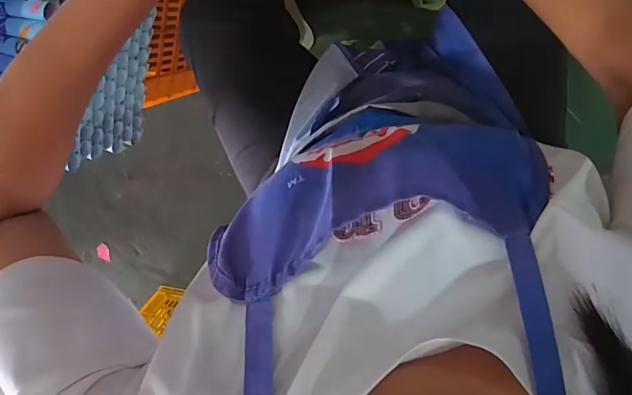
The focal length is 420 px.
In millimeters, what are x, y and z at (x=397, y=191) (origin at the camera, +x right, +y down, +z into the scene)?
(41, -3, 208)

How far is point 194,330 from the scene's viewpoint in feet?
0.689

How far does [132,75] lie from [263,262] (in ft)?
1.789

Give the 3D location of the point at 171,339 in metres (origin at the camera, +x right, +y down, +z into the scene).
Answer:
(-0.078, 0.078, 0.208)

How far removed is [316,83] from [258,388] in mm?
439

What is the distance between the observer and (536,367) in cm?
15.8

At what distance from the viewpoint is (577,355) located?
15.8 centimetres

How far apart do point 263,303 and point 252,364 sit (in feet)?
0.118

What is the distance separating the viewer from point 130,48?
60.9cm

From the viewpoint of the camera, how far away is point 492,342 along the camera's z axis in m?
0.180

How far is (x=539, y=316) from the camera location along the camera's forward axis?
0.175m

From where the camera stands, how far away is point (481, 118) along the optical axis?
40.2cm

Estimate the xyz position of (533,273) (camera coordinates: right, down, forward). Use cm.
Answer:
(11.1, 3.8, 19.0)

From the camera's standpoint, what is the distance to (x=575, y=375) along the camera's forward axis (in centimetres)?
15.2

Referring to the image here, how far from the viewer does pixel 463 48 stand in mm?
476
